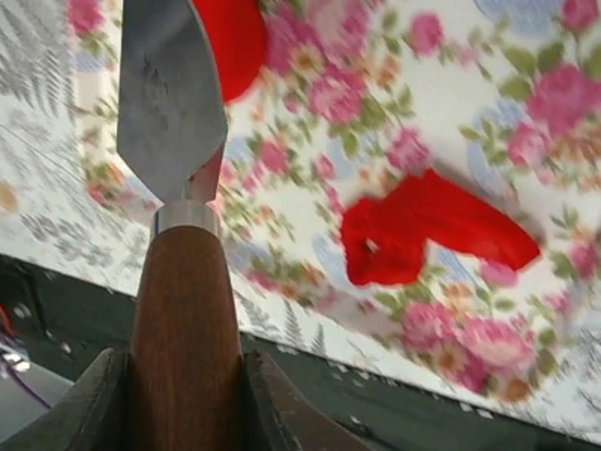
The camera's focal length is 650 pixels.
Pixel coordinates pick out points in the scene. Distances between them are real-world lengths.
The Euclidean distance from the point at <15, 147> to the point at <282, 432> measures 45.0 centimetres.
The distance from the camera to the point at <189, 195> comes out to 19.7 centimetres.
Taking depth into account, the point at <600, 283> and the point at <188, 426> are 22.0 centimetres apart.
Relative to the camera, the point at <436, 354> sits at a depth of 33.1 centimetres.
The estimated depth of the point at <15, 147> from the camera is 47.5 centimetres.
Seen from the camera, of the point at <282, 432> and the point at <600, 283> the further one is the point at <600, 283>.
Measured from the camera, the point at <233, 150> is 35.5 centimetres away.
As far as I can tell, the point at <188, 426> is 11.2 centimetres from the camera.
